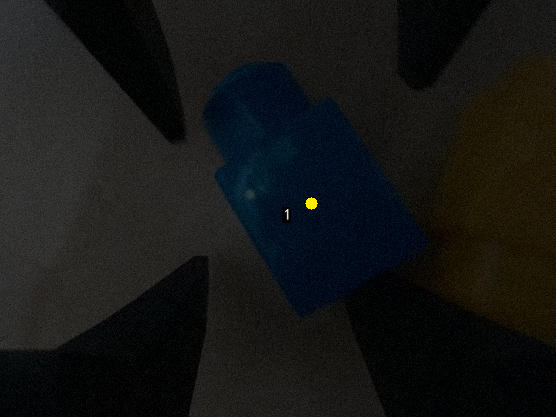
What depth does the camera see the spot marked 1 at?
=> approximately 74 millimetres
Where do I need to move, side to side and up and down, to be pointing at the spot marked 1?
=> 4 millimetres right; 32 millimetres up
